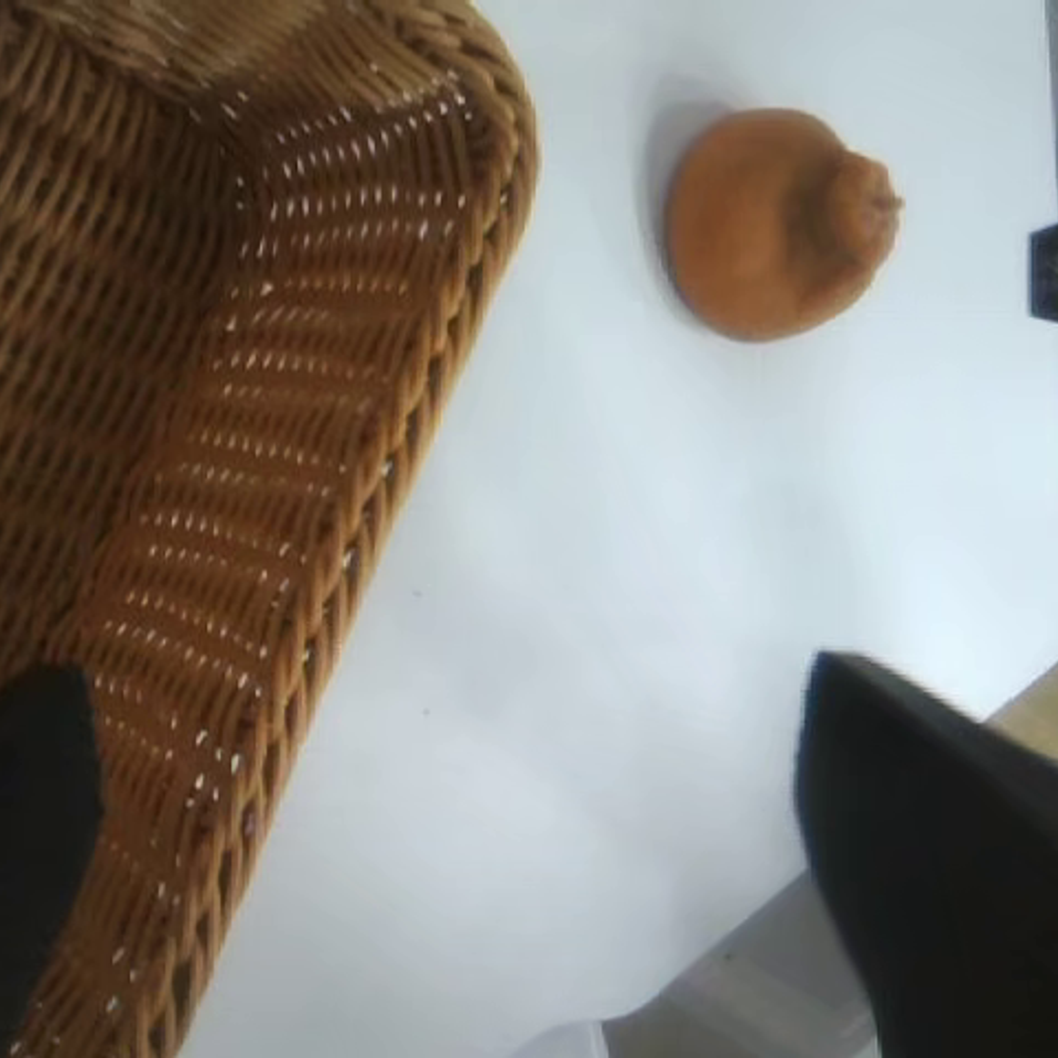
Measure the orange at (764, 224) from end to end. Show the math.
True size ≈ 8.2 cm
Edges: (676, 165), (865, 291)
Apparent size = √((865 - 676)² + (291 - 165)²) = 227 px
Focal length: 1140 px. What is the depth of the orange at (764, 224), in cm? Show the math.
Depth = focal length · true size / apparent size = 1140 · 8.2 / 227 = 41.2 cm
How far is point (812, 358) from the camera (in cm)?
49.3
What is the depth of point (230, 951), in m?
0.364
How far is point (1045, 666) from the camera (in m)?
0.696
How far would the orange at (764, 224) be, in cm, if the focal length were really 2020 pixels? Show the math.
Depth = focal length · true size / apparent size = 2020 · 8.2 / 227 = 73.0 cm
